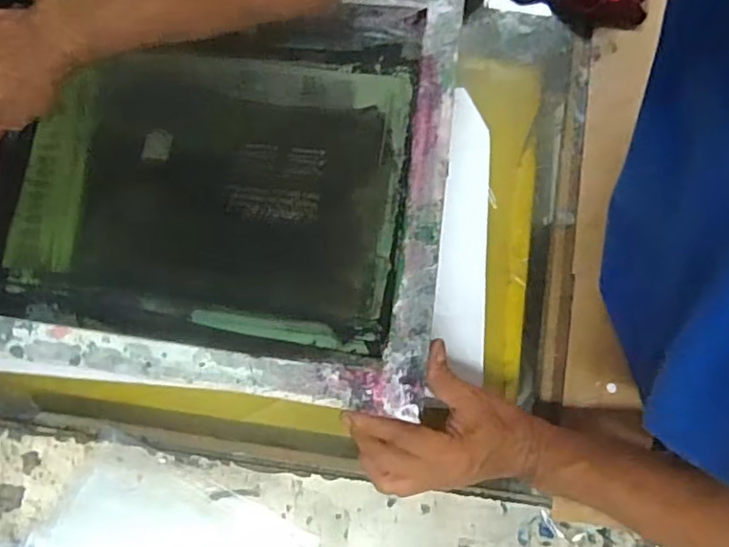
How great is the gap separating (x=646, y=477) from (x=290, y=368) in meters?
0.25

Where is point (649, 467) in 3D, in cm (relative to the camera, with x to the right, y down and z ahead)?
(18.9, 12.9, 40.6)

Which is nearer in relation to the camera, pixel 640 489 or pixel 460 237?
pixel 640 489

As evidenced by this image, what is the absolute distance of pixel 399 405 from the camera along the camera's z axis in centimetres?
41.8

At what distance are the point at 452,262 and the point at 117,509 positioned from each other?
352mm

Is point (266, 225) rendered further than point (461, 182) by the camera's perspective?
No

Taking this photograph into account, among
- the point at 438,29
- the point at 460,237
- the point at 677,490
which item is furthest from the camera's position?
the point at 460,237

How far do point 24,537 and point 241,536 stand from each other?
0.569ft

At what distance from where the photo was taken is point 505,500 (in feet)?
1.60

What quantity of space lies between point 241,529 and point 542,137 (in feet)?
1.49

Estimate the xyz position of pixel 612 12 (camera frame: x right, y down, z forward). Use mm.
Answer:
(231, -243, 580)

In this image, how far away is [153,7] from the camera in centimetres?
39.0

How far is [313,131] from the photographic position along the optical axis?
1.693 ft

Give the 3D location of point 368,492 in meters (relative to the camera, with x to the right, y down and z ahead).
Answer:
(0.003, 0.179, 0.483)

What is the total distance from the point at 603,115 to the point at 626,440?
0.29 meters

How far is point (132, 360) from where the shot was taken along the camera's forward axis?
43.2cm

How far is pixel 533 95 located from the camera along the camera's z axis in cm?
60.0

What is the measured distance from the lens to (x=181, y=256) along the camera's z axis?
490mm

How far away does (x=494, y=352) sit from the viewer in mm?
578

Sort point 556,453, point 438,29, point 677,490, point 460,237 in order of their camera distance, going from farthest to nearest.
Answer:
point 460,237 → point 438,29 → point 556,453 → point 677,490

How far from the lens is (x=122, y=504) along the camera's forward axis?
0.47m

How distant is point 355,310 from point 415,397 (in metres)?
0.09

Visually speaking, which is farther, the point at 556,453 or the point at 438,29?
the point at 438,29
